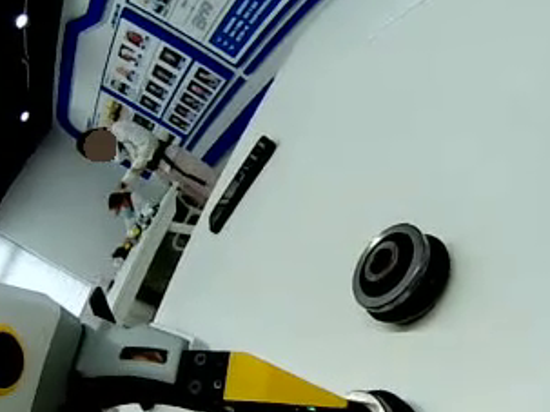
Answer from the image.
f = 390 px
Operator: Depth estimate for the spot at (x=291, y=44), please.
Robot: 242.7 cm
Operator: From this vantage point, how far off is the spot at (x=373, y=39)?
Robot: 45.9 cm
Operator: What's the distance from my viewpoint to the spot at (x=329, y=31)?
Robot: 73.1 cm
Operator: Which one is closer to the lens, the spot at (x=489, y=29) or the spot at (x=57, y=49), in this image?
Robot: The spot at (x=489, y=29)
